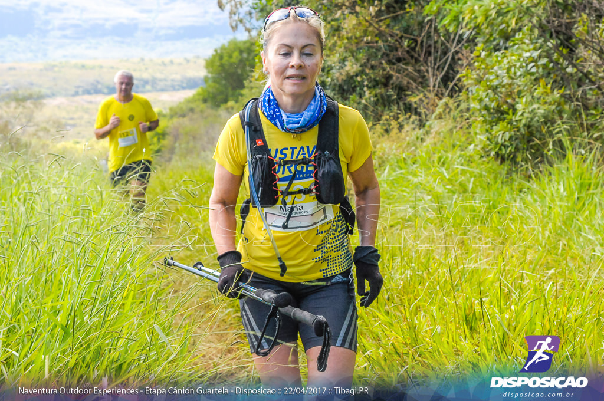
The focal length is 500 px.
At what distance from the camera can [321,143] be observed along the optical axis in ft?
7.02

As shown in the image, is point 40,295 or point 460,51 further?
point 460,51

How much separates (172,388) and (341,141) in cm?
125

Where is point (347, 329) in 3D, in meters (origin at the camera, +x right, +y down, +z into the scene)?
(0.19, 0.55, 2.14)

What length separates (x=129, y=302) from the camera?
246cm

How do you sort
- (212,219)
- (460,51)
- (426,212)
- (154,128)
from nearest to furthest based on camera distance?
1. (212,219)
2. (426,212)
3. (154,128)
4. (460,51)

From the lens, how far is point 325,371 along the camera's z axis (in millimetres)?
2055

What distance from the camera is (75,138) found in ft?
19.3

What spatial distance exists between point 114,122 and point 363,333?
14.1ft

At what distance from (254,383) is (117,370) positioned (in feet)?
2.21

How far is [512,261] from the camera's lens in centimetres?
336

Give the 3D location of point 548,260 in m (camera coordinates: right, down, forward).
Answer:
(1.71, 0.42, 3.50)

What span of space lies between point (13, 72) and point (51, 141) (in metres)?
86.4

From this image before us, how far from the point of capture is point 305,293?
227 cm

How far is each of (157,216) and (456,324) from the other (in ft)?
5.61

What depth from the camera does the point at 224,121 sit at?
1852 centimetres

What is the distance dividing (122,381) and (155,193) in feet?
20.8

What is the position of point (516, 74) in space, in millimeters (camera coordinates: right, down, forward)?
(2276, -1333, 5344)

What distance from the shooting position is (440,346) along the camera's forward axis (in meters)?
2.61

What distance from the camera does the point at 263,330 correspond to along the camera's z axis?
202cm

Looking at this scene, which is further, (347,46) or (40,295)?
(347,46)

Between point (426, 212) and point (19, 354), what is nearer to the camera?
point (19, 354)

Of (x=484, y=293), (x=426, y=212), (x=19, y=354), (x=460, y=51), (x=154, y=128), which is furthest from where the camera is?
(x=460, y=51)
